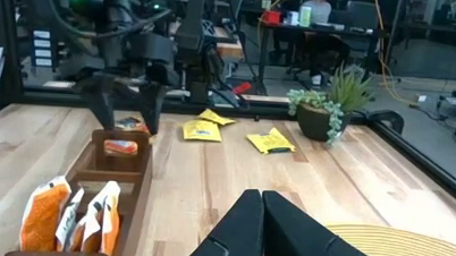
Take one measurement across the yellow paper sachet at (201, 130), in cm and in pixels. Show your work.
Physical size ≈ 6.2 cm
Endpoints: (183, 130), (218, 130)
Apparent size = 218 - 183 = 35 px
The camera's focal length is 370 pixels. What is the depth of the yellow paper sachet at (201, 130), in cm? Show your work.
Depth = focal length × physical size / apparent size = 370 × 6.2 / 35 = 65.5 cm
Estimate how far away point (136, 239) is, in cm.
35.3
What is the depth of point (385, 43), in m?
4.508
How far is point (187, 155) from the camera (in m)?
0.569
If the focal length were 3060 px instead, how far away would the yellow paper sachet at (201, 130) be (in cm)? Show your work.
Depth = focal length × physical size / apparent size = 3060 × 6.2 / 35 = 542.1 cm
